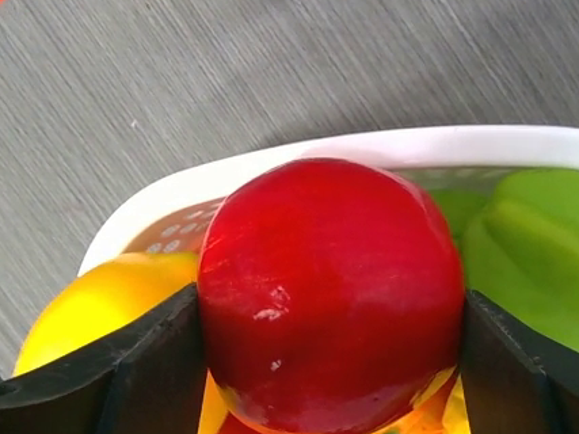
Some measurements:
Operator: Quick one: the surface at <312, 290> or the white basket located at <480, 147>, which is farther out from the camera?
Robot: the white basket located at <480, 147>
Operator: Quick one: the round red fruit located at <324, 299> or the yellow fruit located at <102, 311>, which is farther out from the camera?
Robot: the yellow fruit
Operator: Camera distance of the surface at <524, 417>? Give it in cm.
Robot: 8.9 centimeters
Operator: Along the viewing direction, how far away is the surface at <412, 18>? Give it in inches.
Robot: 9.2 inches
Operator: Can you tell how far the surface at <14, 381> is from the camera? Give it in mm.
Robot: 84 millimeters
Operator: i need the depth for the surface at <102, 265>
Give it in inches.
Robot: 6.8 inches
